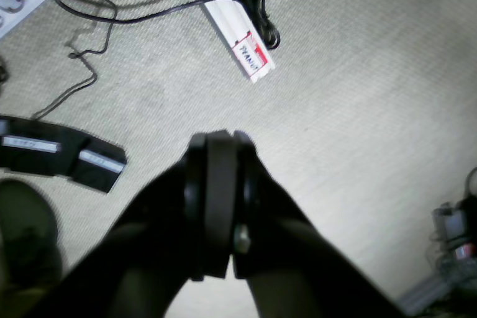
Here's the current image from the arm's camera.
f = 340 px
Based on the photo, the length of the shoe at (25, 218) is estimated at 264 mm.
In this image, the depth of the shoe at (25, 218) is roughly 792 mm.
